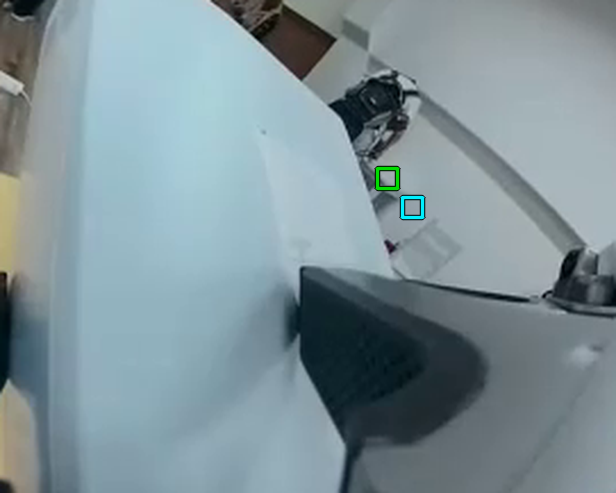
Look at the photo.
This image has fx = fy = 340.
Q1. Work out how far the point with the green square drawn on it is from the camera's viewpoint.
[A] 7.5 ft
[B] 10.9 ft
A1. B

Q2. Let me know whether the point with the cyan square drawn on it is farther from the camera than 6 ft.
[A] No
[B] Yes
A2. B

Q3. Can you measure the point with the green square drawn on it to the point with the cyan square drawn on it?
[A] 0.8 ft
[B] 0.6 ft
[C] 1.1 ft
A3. C

